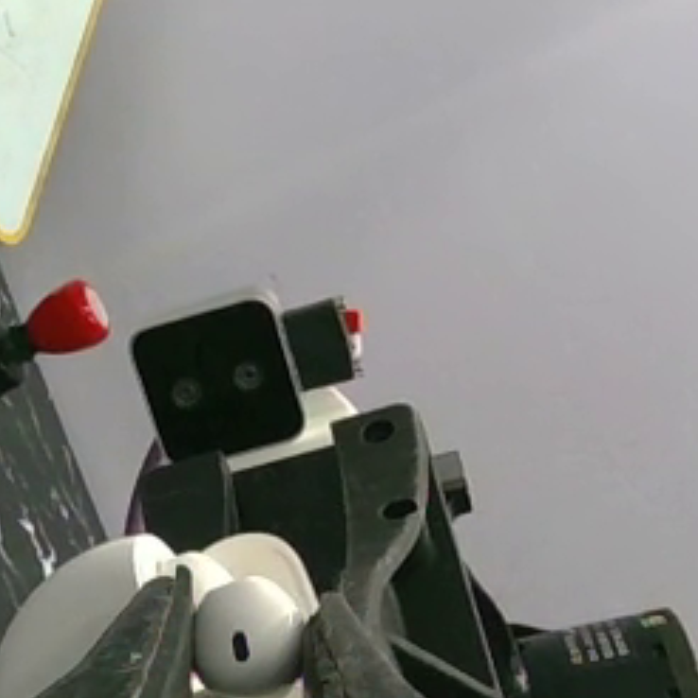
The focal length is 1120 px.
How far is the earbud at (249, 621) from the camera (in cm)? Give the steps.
True span ≈ 1.5 cm
Endpoints: (249, 577), (249, 696)
Span in the image = 696 − 577 = 119 px
Distance from the camera = focal length × true span ÷ span in the image = 1120 × 1.5 ÷ 119 = 14.1 cm
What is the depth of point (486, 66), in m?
0.684
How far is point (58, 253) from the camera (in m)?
0.745
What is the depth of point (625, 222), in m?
0.659
